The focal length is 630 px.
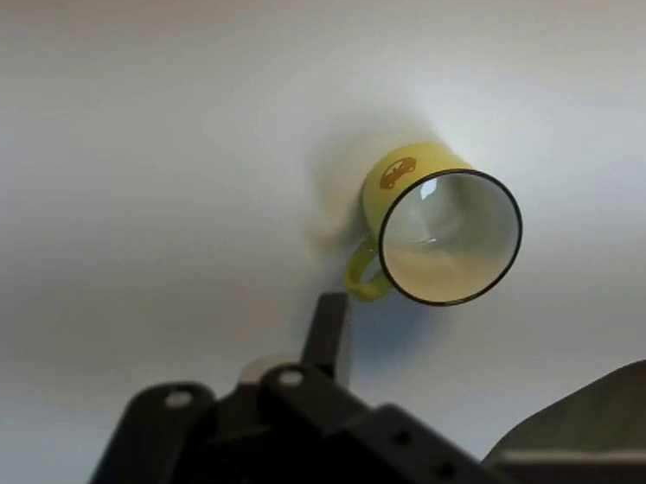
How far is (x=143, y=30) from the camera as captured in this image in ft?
1.304

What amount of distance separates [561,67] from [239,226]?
0.848 feet

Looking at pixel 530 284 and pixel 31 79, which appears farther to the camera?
pixel 530 284

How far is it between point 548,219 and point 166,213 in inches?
11.43

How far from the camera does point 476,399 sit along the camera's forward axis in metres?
0.564

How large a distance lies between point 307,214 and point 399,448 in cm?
37.8

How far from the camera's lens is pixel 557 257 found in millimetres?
511

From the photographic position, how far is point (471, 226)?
457mm

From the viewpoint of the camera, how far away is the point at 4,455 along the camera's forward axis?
0.514m

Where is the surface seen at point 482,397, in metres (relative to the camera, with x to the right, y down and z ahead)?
(0.144, 0.141, 0.563)

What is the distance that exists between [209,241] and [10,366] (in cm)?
16.7

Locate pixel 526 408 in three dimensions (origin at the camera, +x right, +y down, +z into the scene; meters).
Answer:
(0.191, 0.157, 0.579)

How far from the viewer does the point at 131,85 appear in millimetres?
410

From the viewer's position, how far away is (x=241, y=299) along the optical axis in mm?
485

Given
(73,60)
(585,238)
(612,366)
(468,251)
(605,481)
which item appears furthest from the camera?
(612,366)

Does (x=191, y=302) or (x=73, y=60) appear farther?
(x=191, y=302)

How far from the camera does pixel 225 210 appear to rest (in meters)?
0.453
